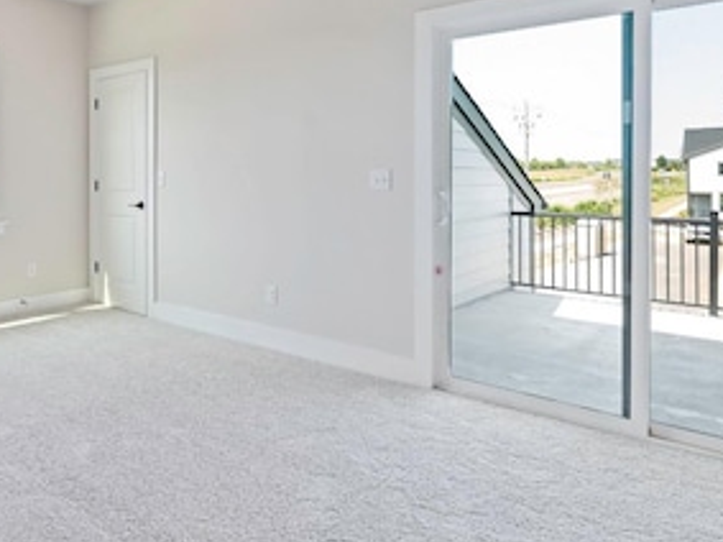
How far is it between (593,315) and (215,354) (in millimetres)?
2231

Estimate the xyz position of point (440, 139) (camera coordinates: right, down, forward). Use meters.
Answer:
(0.40, -0.75, 3.80)

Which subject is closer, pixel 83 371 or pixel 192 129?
pixel 83 371

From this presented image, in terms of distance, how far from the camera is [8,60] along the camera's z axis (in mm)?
4721

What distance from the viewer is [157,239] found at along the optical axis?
514 cm

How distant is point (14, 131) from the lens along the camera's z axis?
4.86 m

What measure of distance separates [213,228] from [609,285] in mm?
2549

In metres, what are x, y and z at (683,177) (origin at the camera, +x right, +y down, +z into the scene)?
(1.39, -0.46, 3.38)

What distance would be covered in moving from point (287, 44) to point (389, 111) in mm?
922

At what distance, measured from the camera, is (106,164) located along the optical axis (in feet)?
17.8

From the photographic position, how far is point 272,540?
7.43 ft

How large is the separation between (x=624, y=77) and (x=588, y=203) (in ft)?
2.13

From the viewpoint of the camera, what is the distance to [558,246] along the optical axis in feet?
13.4

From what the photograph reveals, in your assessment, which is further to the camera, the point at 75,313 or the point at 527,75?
the point at 75,313

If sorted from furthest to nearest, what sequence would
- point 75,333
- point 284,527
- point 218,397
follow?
point 75,333, point 218,397, point 284,527

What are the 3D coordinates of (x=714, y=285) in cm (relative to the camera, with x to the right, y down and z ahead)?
(160, 3, 367)

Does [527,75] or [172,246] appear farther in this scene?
[172,246]

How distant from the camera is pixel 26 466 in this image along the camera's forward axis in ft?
8.47

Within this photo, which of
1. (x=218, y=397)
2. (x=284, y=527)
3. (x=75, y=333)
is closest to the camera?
(x=284, y=527)

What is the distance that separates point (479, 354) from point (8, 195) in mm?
3711

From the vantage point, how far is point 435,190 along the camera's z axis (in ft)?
12.5

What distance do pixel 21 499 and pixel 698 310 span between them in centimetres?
320

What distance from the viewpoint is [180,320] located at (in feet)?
16.6
